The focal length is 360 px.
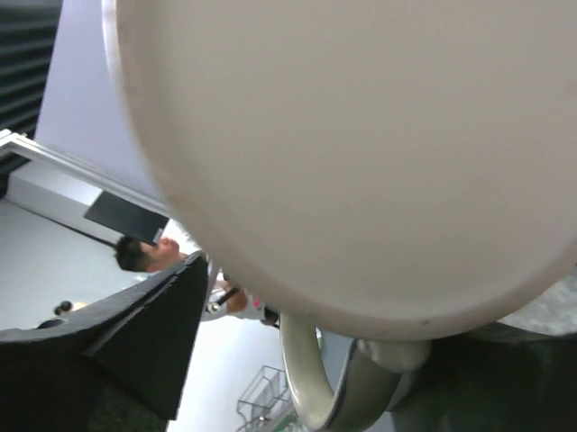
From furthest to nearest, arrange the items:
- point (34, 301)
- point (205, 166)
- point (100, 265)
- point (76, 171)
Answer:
point (100, 265)
point (34, 301)
point (76, 171)
point (205, 166)

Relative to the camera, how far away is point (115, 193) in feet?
2.890

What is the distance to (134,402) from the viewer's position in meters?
0.082

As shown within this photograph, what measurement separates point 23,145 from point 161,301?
976mm

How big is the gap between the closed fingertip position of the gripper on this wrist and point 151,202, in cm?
82.0

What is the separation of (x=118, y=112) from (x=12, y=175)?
274.6cm

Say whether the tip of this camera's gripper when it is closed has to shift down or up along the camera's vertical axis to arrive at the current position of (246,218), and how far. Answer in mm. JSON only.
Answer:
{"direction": "up", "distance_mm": 18}

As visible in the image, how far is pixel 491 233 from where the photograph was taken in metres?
0.065

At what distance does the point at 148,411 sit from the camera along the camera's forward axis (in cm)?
9.0

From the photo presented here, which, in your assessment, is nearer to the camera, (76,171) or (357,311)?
(357,311)

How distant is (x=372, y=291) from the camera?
0.063 meters

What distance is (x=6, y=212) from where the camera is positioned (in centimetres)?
279.7

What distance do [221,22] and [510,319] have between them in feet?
1.879

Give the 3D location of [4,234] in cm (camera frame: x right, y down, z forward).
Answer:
(-219.4, 15.0, 264.5)

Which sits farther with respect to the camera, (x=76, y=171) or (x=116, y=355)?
(x=76, y=171)

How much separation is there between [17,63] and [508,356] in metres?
3.163

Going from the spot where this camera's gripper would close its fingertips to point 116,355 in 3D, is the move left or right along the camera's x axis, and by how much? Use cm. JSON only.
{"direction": "left", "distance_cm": 3.2}

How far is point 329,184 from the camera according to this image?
0.062 metres

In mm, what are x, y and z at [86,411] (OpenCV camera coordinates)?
(-41, 38, 68)

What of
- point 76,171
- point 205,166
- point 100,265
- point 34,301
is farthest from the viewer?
point 100,265

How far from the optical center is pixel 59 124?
2.746 ft

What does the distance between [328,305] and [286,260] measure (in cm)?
1.1

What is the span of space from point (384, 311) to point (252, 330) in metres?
2.426

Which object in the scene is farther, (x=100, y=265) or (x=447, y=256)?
(x=100, y=265)

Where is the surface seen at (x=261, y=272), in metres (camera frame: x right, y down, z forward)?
(-0.006, 0.010, 0.061)

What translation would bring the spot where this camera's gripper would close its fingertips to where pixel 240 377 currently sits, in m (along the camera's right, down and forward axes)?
(-0.343, 1.013, 2.077)

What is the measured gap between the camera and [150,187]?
2.954 feet
